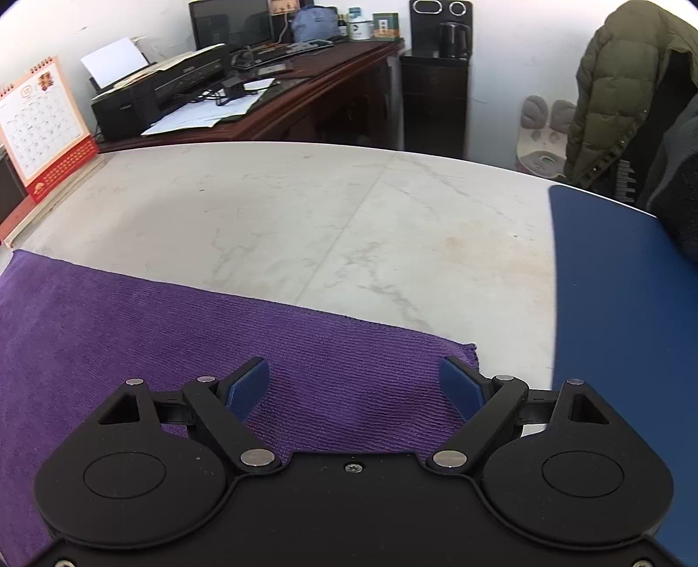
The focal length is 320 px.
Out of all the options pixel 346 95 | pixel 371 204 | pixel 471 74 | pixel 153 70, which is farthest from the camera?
pixel 471 74

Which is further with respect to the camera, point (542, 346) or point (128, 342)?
point (128, 342)

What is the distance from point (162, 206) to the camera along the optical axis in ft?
0.992

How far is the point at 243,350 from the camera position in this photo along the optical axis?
0.581ft

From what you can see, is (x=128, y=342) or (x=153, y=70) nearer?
(x=128, y=342)

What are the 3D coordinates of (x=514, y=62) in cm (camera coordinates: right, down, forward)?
(77.6, -108.6, 113.8)

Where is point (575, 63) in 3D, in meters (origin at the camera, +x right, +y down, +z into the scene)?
(1.055, -1.070, 0.985)

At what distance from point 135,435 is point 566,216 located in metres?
0.301

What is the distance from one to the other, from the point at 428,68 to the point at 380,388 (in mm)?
1459

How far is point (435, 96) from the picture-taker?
49.30 inches

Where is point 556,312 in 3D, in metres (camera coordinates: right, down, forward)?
(0.125, 0.014, 0.172)

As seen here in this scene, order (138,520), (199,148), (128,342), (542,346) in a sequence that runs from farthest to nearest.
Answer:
(199,148) > (128,342) > (542,346) > (138,520)

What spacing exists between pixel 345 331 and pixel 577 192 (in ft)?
0.851

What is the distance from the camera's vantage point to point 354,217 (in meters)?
0.248

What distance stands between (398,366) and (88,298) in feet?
0.892

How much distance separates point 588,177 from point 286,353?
33.91 inches

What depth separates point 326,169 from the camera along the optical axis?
0.990ft

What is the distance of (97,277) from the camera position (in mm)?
240

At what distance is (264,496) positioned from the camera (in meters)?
0.047

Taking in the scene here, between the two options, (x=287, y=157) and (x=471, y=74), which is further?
(x=471, y=74)

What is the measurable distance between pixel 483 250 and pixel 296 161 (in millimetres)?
214

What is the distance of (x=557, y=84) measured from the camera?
3.649ft

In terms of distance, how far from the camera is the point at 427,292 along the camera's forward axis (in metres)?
0.193
